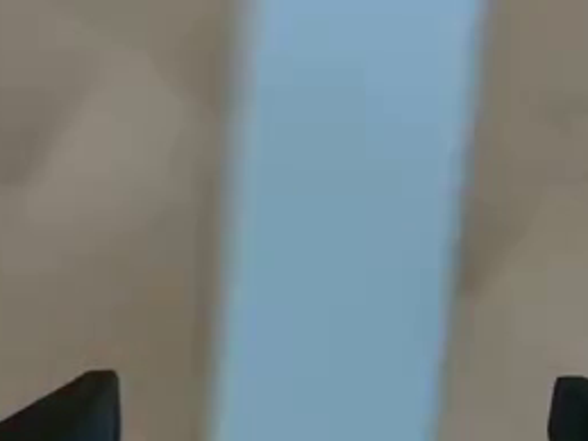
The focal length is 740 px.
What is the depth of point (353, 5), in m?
0.168
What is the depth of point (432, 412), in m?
0.180
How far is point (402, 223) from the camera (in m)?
0.173
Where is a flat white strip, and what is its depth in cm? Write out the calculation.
Pixel: (348, 210)
Endpoints: (225, 266), (447, 286)
Size in pixels = sqrt((447 - 225)^2 + (286 - 266)^2) = 223 px
Physical size: about 5.3 cm
Depth = focal length * physical size / size in pixels = 740 * 5.3 / 223 = 17.6 cm
